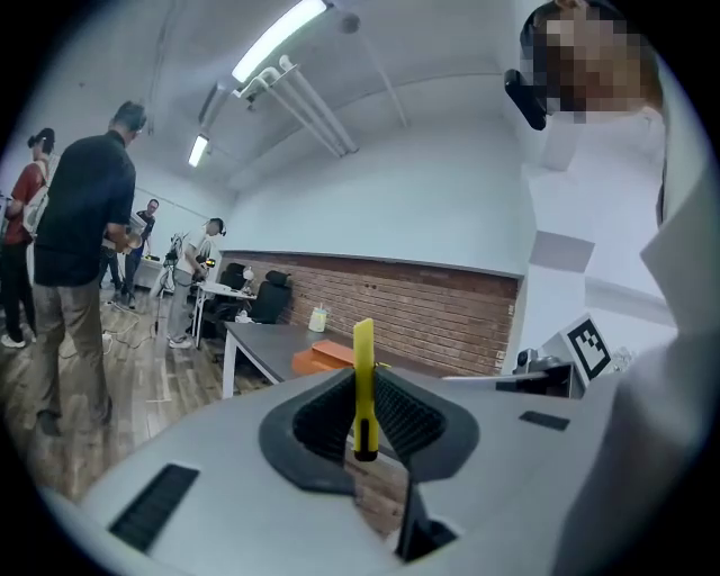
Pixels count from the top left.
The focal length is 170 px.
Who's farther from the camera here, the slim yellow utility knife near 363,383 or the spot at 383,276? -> the spot at 383,276
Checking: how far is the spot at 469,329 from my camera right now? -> roughly 0.99 metres
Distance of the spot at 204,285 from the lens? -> roughly 1.58 metres
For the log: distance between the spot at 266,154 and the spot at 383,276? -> roughly 2.88 metres
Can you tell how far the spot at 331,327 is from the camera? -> roughly 1.51 metres
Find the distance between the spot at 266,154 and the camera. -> roughly 2.19 metres
